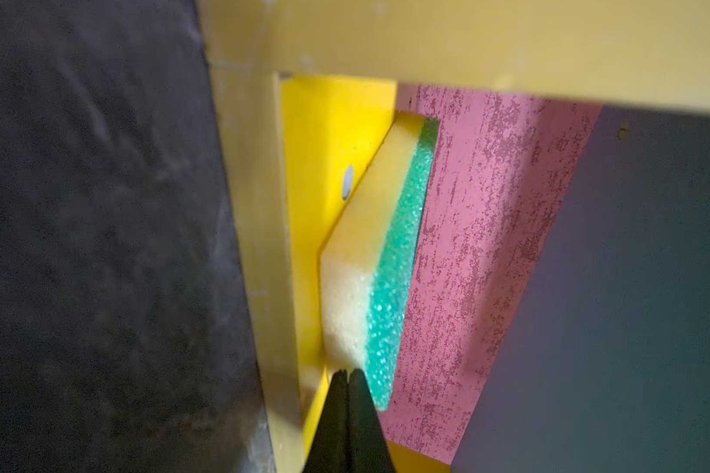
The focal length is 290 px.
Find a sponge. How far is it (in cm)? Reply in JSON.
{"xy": [366, 263], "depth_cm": 7.1}
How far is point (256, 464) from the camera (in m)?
0.092
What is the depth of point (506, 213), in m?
0.398
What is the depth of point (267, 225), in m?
0.057
